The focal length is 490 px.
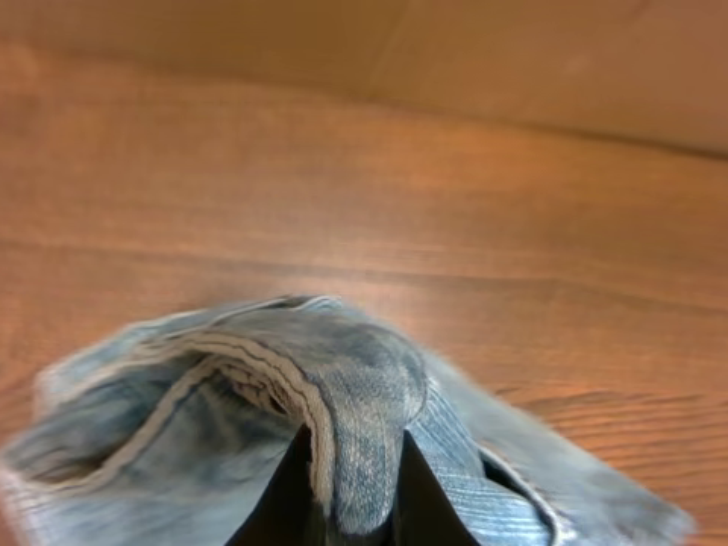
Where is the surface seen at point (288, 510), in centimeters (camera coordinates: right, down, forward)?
(-0.9, 3.0, 6.1)

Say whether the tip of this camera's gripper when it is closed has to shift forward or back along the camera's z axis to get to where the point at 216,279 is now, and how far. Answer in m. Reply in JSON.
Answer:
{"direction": "forward", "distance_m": 0.298}

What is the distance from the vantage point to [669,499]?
44.0 cm

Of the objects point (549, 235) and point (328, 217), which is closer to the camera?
point (328, 217)

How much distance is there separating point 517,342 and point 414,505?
0.399 meters

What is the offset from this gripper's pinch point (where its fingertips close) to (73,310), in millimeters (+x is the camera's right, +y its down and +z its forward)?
(-215, -6, 270)

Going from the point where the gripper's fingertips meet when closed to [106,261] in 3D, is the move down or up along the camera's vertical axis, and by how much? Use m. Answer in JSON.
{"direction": "up", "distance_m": 0.043}

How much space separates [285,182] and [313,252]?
0.213ft

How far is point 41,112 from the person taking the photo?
0.389m

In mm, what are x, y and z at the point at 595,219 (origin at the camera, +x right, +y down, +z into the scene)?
(229, -53, 484)

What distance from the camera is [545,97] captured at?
17.10 inches

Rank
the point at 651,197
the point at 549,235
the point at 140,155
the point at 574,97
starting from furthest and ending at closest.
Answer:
the point at 651,197 > the point at 549,235 > the point at 574,97 > the point at 140,155

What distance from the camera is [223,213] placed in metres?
0.405

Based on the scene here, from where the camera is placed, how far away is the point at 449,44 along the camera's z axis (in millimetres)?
366

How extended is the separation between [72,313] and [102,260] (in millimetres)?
45

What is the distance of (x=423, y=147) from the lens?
458 millimetres

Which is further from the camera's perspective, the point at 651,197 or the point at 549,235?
the point at 651,197

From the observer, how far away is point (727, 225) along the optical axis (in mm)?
520

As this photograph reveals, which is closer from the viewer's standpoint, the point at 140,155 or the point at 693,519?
the point at 140,155

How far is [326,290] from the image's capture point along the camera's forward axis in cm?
41.1

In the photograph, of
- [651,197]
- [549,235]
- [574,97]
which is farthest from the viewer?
[651,197]

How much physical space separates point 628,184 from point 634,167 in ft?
0.073

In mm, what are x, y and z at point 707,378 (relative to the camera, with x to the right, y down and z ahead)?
(337, 103, 475)

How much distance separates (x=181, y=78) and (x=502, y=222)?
12.27 inches

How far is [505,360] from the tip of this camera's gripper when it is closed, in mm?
363

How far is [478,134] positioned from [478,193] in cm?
6.1

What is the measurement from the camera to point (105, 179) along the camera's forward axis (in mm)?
389
